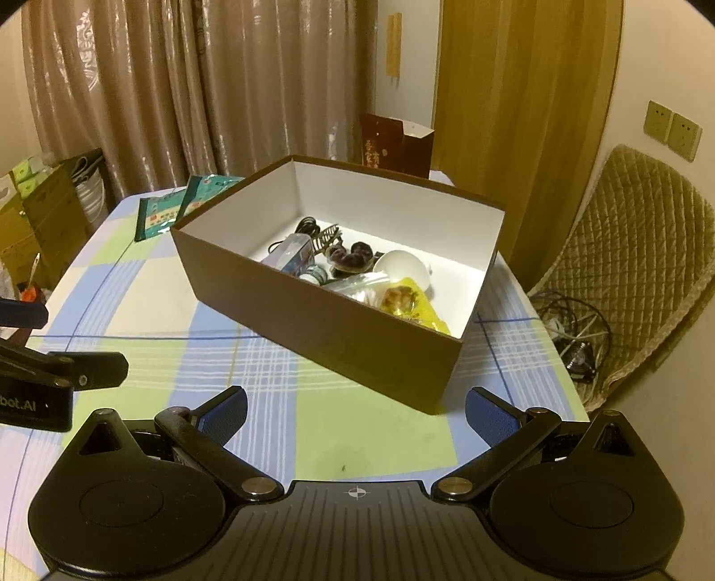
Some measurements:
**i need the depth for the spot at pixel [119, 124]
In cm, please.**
Maybe 111.6 centimetres.

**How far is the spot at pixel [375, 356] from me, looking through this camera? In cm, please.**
Somewhere near 28.6 centimetres.

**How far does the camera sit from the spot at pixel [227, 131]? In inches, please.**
That's 50.4 inches.

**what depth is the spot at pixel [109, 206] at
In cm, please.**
Estimated at 131.3 centimetres.

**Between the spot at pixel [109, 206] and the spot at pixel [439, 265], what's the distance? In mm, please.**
Somewhere around 1686 millimetres.

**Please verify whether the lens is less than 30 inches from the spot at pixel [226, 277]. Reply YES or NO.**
YES

